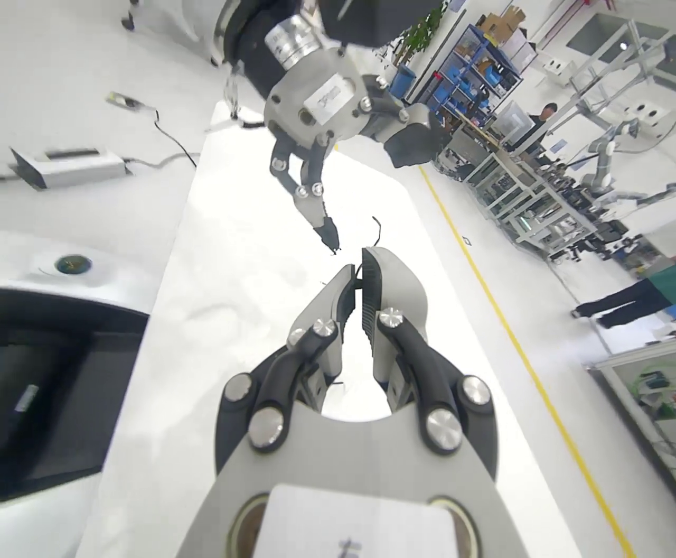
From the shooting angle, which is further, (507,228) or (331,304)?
(507,228)

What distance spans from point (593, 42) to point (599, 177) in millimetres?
3377

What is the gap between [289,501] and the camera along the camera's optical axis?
0.152 ft

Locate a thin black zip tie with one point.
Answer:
(379, 230)

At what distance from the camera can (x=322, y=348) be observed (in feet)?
0.260

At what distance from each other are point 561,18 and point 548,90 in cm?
193.1

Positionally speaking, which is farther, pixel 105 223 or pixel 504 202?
pixel 504 202

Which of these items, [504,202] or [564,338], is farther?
[504,202]

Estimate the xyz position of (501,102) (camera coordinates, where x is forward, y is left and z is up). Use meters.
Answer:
(4.145, -2.520, 2.794)

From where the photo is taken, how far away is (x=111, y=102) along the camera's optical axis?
1.198 metres

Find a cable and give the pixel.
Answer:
(155,166)

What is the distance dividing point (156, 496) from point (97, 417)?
0.417m

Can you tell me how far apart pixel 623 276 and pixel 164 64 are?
7789mm

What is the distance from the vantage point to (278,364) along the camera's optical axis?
73 mm

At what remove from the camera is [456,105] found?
4082 millimetres

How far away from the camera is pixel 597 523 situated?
4.332 ft

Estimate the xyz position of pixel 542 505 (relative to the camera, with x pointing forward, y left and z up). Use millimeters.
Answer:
(373, -294, -389)

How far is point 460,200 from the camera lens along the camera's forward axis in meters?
3.482

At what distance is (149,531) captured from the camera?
175mm
